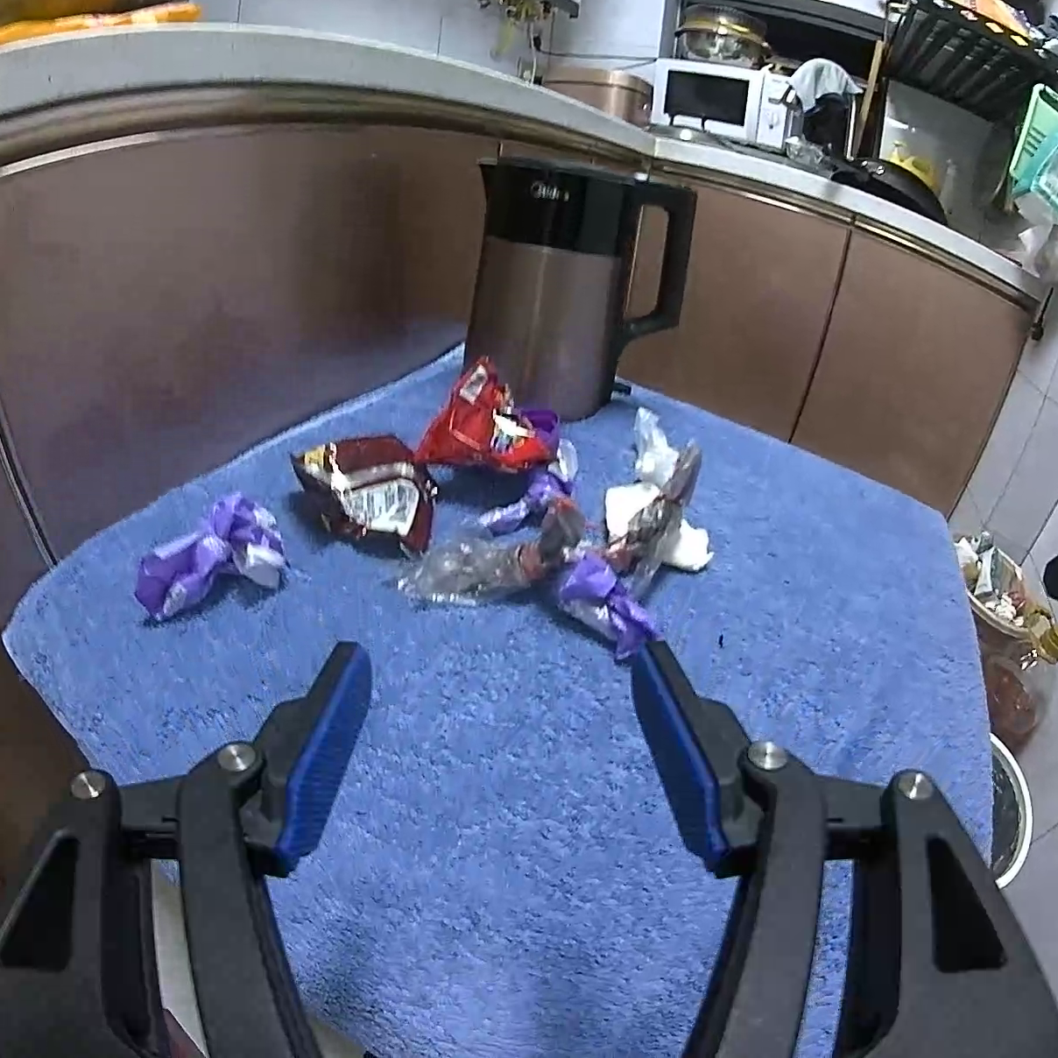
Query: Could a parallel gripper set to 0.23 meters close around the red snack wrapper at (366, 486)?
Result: Yes.
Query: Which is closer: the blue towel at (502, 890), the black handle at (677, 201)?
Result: Should be the blue towel.
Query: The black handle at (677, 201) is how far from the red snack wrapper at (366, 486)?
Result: I'd say 0.369 meters.
